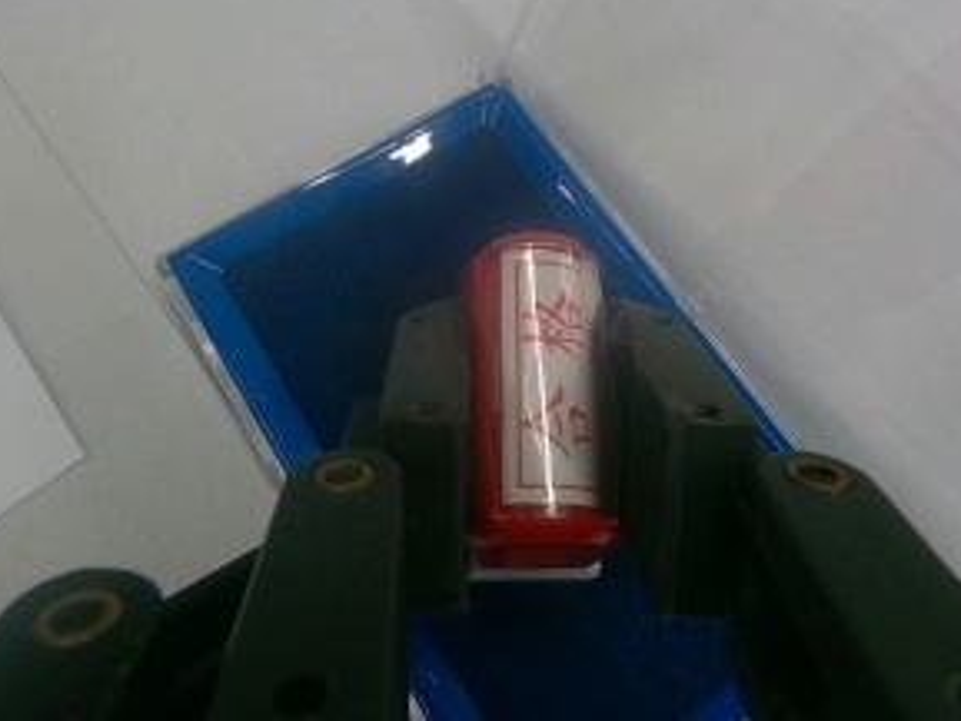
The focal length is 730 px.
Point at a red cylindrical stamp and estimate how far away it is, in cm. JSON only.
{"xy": [543, 526], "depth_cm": 8.3}
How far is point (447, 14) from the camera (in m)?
0.190
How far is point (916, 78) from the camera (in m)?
0.185
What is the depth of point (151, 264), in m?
0.164
